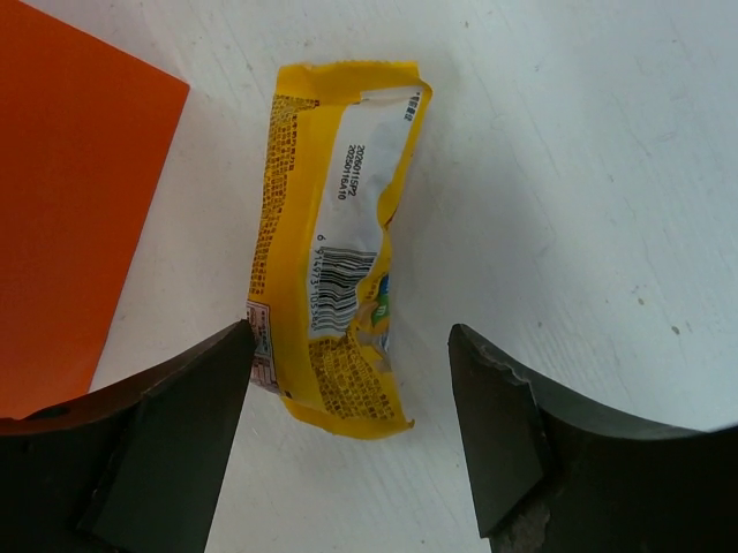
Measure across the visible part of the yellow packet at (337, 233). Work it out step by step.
Real size ~ 11.7 cm
Edge pixels: (326, 430), (347, 62)
Size in the image = sqrt((347 - 326)**2 + (430 - 62)**2) = 369 px
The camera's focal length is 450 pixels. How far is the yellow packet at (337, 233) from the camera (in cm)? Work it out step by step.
Depth = focal length * real size / size in the image = 450 * 11.7 / 369 = 14.3 cm
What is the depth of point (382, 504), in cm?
18.1
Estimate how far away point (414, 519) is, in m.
0.18
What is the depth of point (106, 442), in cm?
6.7
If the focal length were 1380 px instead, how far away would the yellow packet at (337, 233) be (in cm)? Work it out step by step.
Depth = focal length * real size / size in the image = 1380 * 11.7 / 369 = 43.8 cm
